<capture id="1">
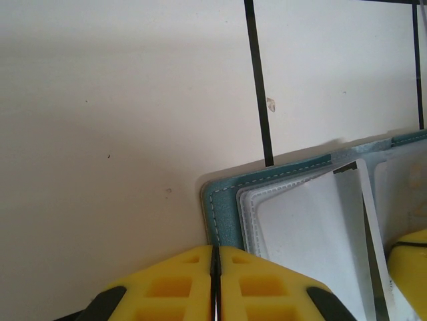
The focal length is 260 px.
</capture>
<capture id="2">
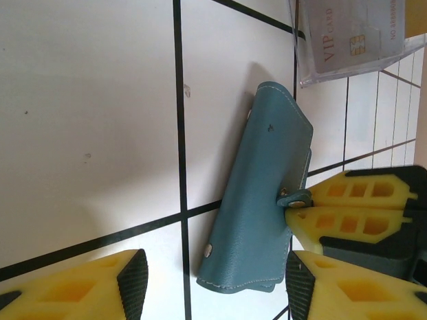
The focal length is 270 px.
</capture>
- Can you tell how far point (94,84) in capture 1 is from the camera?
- Roughly 7.7 cm.
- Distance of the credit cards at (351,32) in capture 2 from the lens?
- Roughly 17.0 cm.
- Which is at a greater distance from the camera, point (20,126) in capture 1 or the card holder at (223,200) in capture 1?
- The card holder at (223,200) in capture 1.
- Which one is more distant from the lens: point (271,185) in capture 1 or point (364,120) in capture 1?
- Point (364,120) in capture 1.
